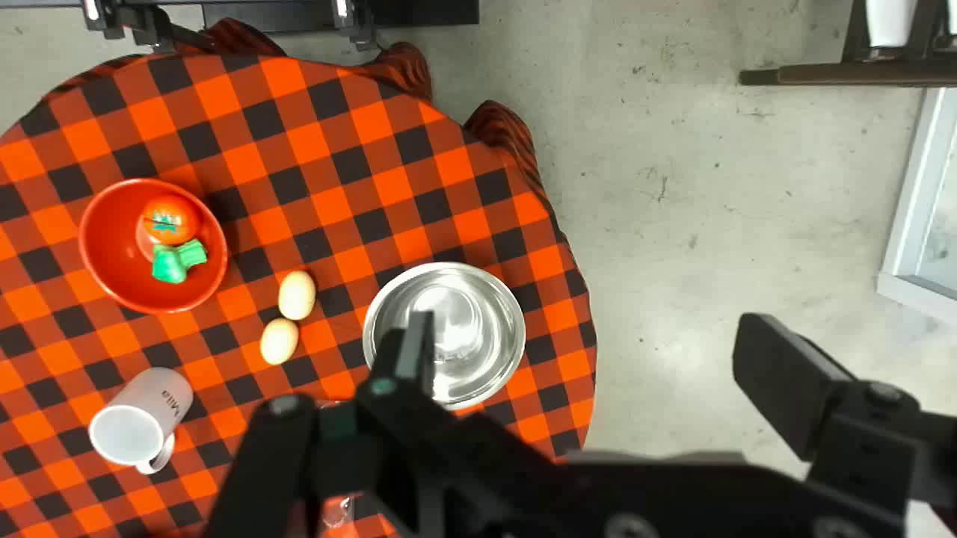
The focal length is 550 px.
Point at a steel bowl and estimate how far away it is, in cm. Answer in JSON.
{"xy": [485, 320], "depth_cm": 70.0}
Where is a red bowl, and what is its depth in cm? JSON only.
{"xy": [119, 258], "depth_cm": 66.0}
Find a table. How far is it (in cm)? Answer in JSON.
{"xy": [557, 314], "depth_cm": 74.8}
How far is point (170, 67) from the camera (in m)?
0.62
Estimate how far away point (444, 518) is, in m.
0.10
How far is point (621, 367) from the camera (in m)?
1.59
